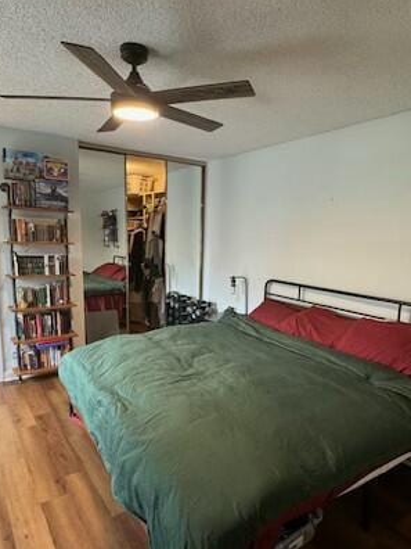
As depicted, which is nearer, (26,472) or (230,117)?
(26,472)

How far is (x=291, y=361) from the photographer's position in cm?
247

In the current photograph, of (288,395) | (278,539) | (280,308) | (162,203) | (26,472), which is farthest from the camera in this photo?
(162,203)

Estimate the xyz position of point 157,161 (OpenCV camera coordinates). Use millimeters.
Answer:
(-603, -1395, 4713)

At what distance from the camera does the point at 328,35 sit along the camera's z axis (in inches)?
70.5

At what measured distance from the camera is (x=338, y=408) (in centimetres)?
176

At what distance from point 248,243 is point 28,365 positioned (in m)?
2.66

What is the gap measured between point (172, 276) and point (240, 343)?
2.68 meters

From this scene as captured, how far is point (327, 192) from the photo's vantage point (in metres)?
3.39

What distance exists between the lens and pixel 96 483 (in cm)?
215

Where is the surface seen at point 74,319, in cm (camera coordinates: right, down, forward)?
(-142, 50, 396)

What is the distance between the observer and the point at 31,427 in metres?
2.75

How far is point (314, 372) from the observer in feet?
7.39

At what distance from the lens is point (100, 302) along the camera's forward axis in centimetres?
439

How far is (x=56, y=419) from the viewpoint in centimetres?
287

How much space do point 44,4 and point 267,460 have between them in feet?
6.81

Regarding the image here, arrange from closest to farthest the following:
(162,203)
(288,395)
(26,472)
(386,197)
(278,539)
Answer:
(278,539)
(288,395)
(26,472)
(386,197)
(162,203)

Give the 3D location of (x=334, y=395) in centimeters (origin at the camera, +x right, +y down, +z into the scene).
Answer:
(69, 65, 190)

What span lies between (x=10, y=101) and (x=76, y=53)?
5.32 feet

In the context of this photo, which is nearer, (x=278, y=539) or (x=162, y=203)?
(x=278, y=539)

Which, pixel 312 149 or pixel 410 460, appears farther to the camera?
pixel 312 149

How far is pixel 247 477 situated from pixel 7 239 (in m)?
3.16

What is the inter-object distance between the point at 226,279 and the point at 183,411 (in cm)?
307
